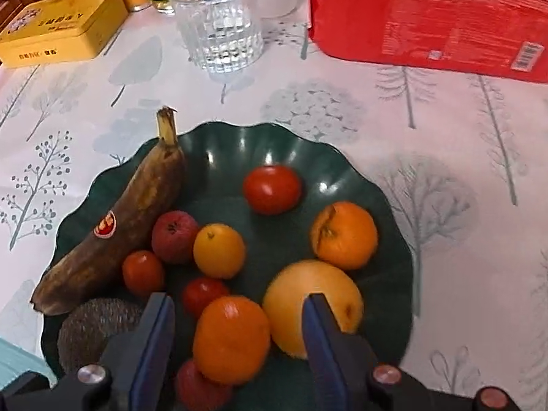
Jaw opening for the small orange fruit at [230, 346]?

1.4 inches

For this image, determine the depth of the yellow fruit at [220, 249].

Depth: 8.4 inches.

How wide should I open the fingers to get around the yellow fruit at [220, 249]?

1.2 inches

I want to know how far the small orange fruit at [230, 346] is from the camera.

Around 6.7 inches.

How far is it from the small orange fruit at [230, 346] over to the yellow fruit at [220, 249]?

~2.4 inches

